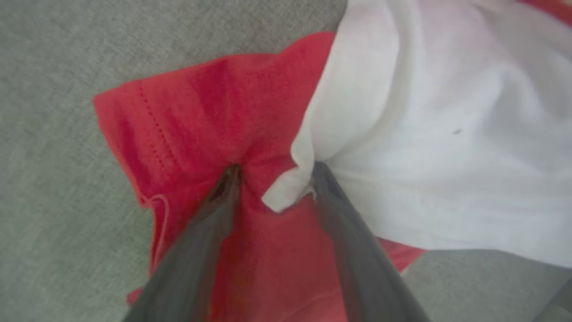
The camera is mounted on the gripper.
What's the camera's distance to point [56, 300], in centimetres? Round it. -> 8 cm
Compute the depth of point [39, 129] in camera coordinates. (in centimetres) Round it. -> 8 cm
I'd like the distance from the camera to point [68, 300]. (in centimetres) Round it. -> 8 cm
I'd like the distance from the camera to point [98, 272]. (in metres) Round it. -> 0.09 m
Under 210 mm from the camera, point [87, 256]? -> yes
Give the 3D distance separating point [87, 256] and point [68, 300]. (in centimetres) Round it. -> 2 cm
